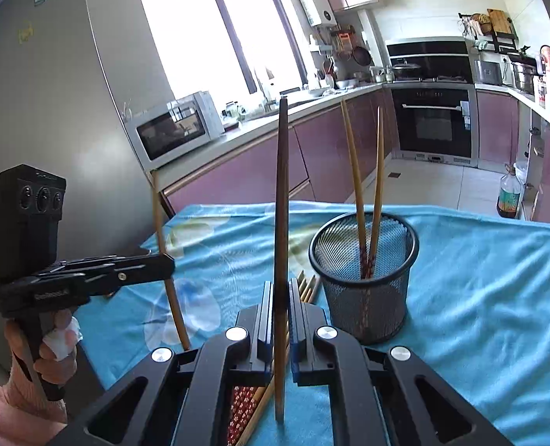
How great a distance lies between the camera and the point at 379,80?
202.8 cm

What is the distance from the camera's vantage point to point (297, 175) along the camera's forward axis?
1230 mm

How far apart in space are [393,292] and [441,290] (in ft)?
0.350

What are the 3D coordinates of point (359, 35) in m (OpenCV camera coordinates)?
(0.969, -2.205, 2.006)

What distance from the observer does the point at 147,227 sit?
0.658 meters

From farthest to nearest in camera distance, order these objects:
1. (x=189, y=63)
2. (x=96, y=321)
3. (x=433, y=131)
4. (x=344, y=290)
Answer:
(x=433, y=131), (x=189, y=63), (x=96, y=321), (x=344, y=290)

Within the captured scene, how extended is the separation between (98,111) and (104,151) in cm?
12.1

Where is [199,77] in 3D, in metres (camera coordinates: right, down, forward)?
(-0.535, -1.033, 1.393)

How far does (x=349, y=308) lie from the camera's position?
0.578ft

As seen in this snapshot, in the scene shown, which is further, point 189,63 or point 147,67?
point 189,63

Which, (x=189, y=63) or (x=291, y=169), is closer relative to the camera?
(x=291, y=169)

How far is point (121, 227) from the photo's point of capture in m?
0.596

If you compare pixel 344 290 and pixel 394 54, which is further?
pixel 394 54

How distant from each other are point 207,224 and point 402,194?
1624 mm

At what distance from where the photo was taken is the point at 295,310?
9.6cm

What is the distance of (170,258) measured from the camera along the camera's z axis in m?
0.162

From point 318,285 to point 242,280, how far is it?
111mm

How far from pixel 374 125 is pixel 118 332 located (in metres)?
2.182

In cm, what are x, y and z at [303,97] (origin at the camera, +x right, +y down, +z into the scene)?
(22.9, -101.8, 172.8)

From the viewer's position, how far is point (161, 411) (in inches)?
1.82

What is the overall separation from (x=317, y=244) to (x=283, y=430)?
171mm

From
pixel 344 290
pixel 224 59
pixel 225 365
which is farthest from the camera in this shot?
pixel 224 59

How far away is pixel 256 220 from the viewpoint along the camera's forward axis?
44.7 cm
